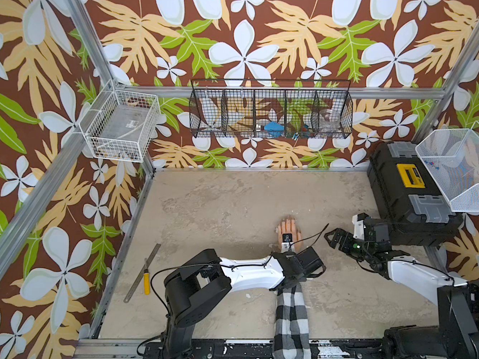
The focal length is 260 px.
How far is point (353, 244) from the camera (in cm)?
81.1
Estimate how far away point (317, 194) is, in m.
1.155
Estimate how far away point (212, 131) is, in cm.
111.1
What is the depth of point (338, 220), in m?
1.062
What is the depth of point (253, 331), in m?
0.804
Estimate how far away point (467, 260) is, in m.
0.868
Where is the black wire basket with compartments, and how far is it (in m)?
(244, 108), 1.001 m
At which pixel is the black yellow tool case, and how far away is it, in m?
(413, 210), 0.869 m
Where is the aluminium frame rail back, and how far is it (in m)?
(172, 92), 0.937 m
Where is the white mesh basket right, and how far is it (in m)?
(471, 171), 0.845 m
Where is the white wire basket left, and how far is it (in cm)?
(120, 125), 86.9 cm
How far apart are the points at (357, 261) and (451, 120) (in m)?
0.641
